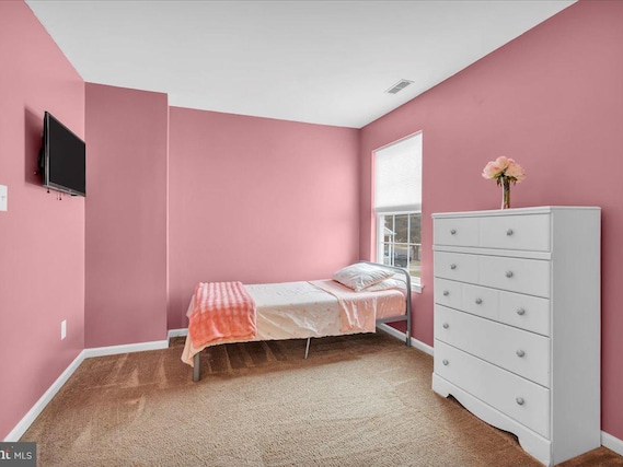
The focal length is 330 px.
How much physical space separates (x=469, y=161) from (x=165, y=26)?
8.92 feet

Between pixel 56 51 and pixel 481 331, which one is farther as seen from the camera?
pixel 56 51

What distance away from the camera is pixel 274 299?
332 centimetres

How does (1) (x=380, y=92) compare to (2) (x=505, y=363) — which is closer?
(2) (x=505, y=363)

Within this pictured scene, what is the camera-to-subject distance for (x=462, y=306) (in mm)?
2395

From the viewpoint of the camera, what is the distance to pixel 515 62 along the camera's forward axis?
8.38 feet

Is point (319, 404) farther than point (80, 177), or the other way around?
point (80, 177)

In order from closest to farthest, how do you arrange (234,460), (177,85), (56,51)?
(234,460) → (56,51) → (177,85)

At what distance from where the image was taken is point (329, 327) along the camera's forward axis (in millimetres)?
3280

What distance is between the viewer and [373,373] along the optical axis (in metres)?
2.97

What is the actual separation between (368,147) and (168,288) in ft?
10.6

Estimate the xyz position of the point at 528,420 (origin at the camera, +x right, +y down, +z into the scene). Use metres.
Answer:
(1.26, 1.09, 1.91)

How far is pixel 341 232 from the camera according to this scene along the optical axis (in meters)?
4.81

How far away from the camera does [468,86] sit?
9.78 ft

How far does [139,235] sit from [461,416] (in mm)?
3363

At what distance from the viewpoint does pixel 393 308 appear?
359 centimetres

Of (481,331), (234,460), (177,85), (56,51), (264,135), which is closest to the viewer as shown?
(234,460)

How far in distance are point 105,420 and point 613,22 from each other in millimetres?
4094

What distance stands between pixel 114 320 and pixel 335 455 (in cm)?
269

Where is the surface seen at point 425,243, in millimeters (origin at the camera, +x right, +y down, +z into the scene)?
(1224, 105, 3524)

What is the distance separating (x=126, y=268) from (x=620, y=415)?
13.5 feet

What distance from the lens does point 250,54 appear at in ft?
9.09

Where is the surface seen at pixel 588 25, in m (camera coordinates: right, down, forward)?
(1.76, -1.32, 2.09)
